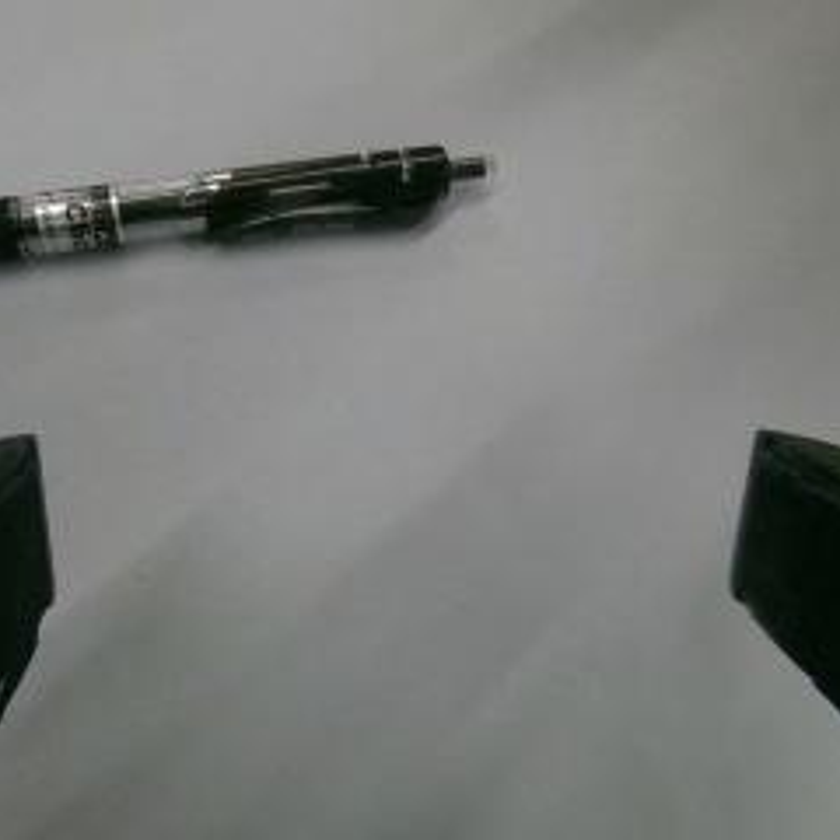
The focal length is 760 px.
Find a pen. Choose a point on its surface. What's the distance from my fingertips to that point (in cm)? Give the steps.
Where the fingertips would meet: at (376, 470), depth ≈ 11.4 cm
Pen: at (376, 190), depth ≈ 15.2 cm
Forward = object depth − fingertip depth = 15.2 − 11.4 = 3.8 cm
Right of the fingertips ≈ 0.3 cm
Down from the fingertips ≈ -5.4 cm
Straight-line distance = √(forward² + right² + down²) = √(3.8² + 0.3² + (-5.4)²) = 6.6 cm
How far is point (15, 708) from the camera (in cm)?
11.4
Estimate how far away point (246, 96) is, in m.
0.175
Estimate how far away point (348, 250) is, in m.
0.156
